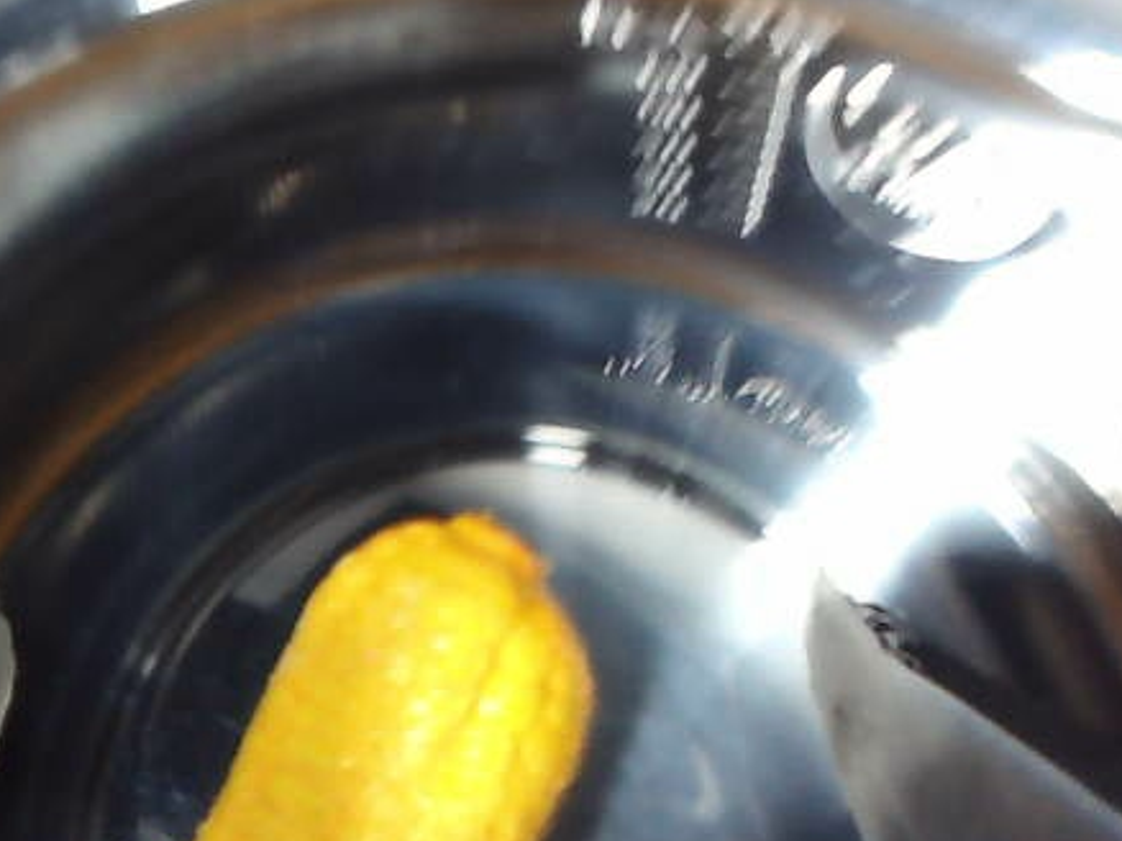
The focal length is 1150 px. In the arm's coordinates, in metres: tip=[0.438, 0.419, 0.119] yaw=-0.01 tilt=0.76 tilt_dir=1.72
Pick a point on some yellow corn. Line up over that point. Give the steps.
Yellow corn: at (385, 791)
Where the gripper would land: (427, 636)
Error right in the image ≈ -0.006 m
Error up in the image ≈ -0.018 m
Image right, in the arm's axes = (cos(yaw), sin(yaw)) = (cos(-0.01), sin(-0.01)) = (1.000, -0.010)
Image up, in the arm's axes = (-sin(yaw), cos(yaw)) = (0.010, 1.000)
Move = error right × image right + error up × image up = -0.006 × (1.000, -0.010) + (-0.018) × (0.010, 1.000) = (-0.006, -0.018) m
New position = tip + move = (0.438, 0.419) + (-0.006, -0.018) = (0.432, 0.401) m
Distance to move = √((-0.006)² + (-0.018)²) = 0.019 m
Lined up before the move (within 0.02 m)? 0.019 < 0.02, so yes
